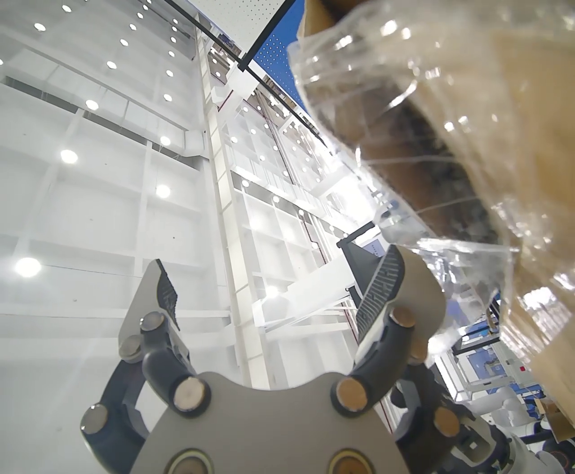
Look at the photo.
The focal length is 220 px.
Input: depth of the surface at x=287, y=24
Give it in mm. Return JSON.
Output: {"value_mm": 1552}
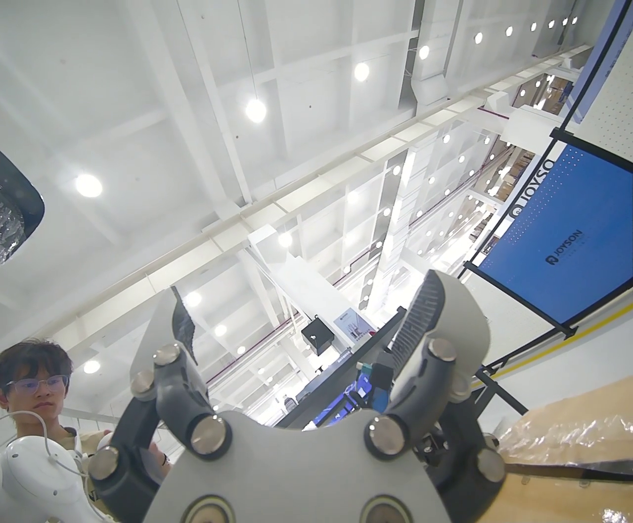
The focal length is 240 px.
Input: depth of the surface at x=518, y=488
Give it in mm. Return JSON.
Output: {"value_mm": 208}
